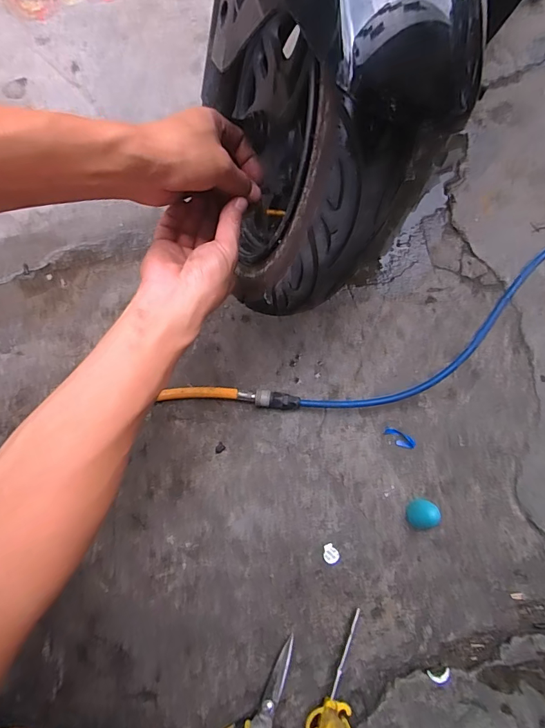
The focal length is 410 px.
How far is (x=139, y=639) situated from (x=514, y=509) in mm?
539

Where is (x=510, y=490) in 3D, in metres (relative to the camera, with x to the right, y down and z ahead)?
(0.351, 0.186, 0.598)

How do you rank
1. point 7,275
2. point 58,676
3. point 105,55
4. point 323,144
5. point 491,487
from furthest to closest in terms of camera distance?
1. point 105,55
2. point 7,275
3. point 491,487
4. point 58,676
5. point 323,144

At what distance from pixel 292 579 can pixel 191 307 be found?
39.0cm

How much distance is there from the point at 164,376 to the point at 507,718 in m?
0.609

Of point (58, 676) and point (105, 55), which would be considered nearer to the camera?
point (58, 676)

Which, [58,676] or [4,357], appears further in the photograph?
[4,357]

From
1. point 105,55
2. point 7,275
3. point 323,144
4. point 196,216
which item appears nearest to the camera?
point 323,144

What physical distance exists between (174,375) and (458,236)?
561 mm

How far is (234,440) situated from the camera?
0.590 meters

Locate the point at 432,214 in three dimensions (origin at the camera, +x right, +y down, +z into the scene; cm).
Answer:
(29.3, -27.4, 75.2)

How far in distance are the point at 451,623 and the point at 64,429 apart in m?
0.547

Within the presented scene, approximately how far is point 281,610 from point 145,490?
9.37 inches

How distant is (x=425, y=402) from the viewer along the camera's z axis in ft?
2.073

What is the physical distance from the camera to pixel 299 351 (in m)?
0.647

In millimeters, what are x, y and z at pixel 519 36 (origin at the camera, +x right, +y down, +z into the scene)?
(553, -734, 927)

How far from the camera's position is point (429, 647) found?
53.0cm

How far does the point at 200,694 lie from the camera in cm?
47.3

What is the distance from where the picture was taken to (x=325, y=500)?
0.571 meters

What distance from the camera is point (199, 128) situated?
1.108ft

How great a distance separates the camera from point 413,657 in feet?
1.719

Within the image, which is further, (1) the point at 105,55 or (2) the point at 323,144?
(1) the point at 105,55

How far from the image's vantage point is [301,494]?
1.870 ft
